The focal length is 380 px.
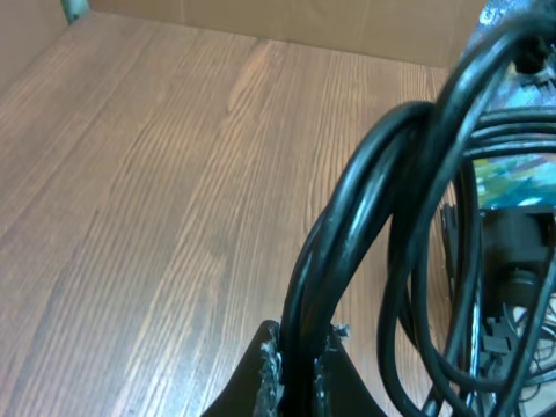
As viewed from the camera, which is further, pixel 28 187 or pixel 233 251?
pixel 28 187

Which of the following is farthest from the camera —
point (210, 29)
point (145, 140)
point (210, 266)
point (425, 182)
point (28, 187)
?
point (210, 29)

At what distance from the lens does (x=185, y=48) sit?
0.78 metres

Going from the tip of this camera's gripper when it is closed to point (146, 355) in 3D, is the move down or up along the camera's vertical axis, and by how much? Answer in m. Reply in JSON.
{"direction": "down", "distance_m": 0.127}

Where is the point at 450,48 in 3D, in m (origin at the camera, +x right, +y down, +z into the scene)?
(0.360, -0.336, 0.760)

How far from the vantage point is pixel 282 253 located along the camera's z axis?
19.89 inches

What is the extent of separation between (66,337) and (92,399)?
0.252 ft

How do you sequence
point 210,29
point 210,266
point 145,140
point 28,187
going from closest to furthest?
1. point 210,266
2. point 28,187
3. point 145,140
4. point 210,29

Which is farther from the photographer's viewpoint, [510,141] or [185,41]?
[185,41]

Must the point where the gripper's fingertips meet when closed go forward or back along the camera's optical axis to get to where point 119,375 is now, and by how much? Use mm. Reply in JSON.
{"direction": "forward", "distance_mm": 313}

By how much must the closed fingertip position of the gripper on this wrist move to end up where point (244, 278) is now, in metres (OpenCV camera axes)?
(-0.047, 0.055, 0.386)

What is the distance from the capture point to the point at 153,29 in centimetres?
81.5

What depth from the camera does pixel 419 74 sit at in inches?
30.52

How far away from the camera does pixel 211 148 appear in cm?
61.3

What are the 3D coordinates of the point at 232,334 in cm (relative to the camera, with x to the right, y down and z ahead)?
(-5.2, 14.5, 43.8)

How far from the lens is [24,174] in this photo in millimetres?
563

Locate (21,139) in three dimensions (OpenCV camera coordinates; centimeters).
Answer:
(-39.4, -10.6, 60.5)

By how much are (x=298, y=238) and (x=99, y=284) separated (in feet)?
0.83

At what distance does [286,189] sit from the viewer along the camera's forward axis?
0.57 meters

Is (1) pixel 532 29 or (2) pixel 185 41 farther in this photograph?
(2) pixel 185 41

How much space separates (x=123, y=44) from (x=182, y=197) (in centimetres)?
42.2

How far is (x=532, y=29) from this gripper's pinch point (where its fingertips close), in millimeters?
103

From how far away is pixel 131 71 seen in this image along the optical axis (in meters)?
0.72

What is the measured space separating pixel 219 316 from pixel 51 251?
0.759 feet

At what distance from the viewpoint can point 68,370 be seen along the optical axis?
0.41m

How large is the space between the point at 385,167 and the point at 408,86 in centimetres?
73.5

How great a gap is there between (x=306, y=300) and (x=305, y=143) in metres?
0.56
